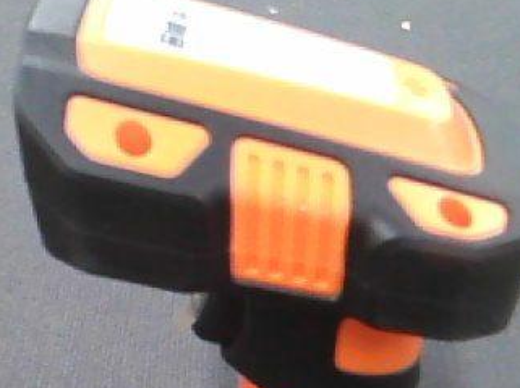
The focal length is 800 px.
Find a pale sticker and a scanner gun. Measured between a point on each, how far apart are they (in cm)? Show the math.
Pale sticker: at (243, 47), depth ≈ 15.2 cm
Scanner gun: at (285, 156), depth ≈ 13.9 cm
Difference in the image plane ≈ 2.3 cm
Depth difference = 15.2 - 13.9 = 1.3 cm
Distance = √(difference in the image plane² + depth difference²) = √(2.3² + 1.3²) = 2.6 cm
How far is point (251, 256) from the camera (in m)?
0.140
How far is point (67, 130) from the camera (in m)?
0.132
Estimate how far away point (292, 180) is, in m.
0.137
